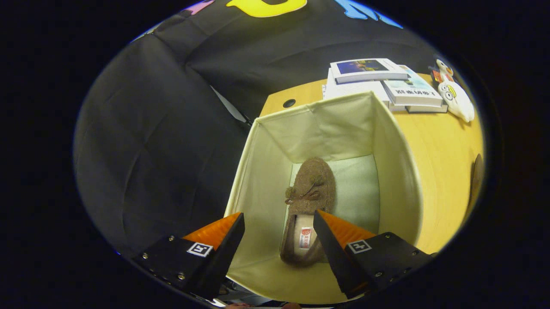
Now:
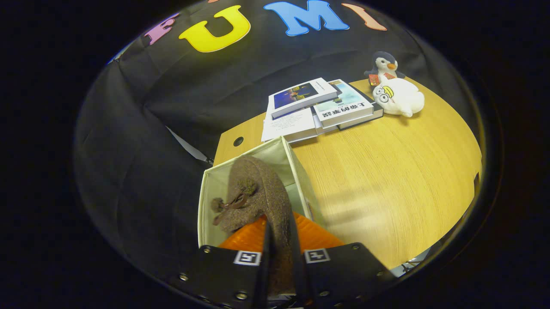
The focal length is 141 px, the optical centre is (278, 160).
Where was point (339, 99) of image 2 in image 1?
[410, 82]
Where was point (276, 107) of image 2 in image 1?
[341, 73]
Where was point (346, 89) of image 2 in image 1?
[414, 76]
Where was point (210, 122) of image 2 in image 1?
[258, 83]
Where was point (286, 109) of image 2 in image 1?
[354, 76]
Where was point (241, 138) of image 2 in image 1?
[293, 100]
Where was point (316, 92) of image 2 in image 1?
[386, 69]
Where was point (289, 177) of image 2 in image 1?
[358, 148]
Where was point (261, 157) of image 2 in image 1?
[337, 112]
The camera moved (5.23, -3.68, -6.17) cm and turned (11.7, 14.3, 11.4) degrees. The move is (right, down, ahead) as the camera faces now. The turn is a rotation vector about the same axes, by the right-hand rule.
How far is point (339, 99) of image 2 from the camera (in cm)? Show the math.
Same point in image 1: (410, 82)
Lens distortion: too large to triangulate
Depth ≈ 36.8 cm
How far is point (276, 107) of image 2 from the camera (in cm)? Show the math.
Same point in image 1: (341, 73)
Lens distortion: too large to triangulate
Depth ≈ 43.9 cm
